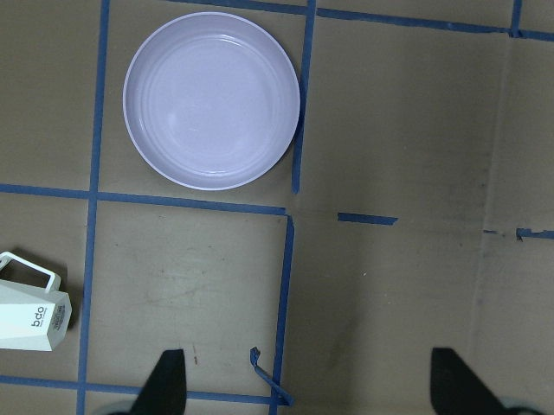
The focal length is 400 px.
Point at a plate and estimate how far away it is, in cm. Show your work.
Location: (212, 95)
Edge pixels: (123, 101), (299, 101)
Size in the image = 299 - 123 = 176 px
True size ~ 19.9 cm
Depth = focal length * true size / size in the image = 400 * 19.9 / 176 = 45.2 cm
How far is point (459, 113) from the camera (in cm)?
48.4
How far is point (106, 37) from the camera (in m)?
0.469
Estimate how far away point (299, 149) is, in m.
0.483
